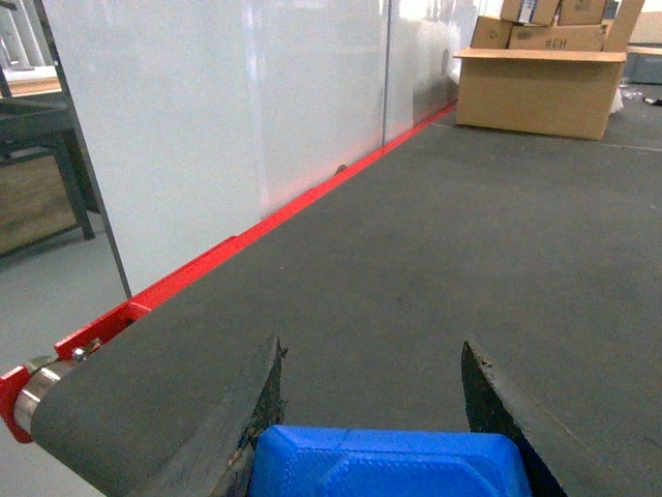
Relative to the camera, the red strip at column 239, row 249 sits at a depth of 0.675 meters.
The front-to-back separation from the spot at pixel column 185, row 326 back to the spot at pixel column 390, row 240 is 0.191 meters.
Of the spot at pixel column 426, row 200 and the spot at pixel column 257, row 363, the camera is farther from the spot at pixel column 426, row 200.
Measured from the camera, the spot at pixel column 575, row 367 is 0.429 meters away.
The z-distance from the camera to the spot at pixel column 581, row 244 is 0.669 meters.
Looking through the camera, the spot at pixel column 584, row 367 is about 0.429 meters away.
